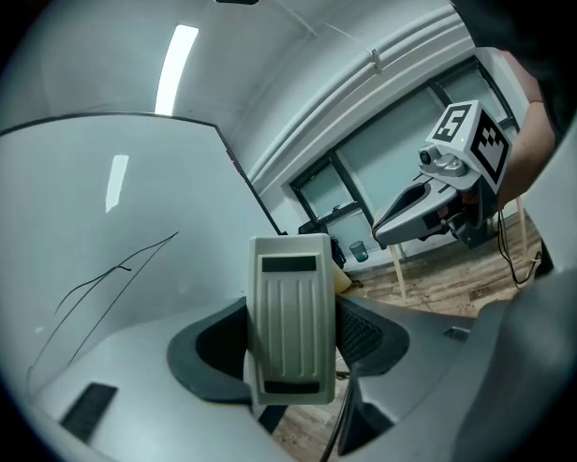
Prompt: Is the spot at pixel <408, 176> more in the foreground than the spot at pixel <363, 259>? (yes/no)
Response: Yes.

Prompt: Work out how far the spot at pixel <217, 167> is from the camera's viewpoint. A rough figure will do.
Response: Approximately 46 cm.

Prompt: What's the depth of the spot at pixel <350, 110> in this frame? A rough figure will do.
Response: Approximately 127 cm.

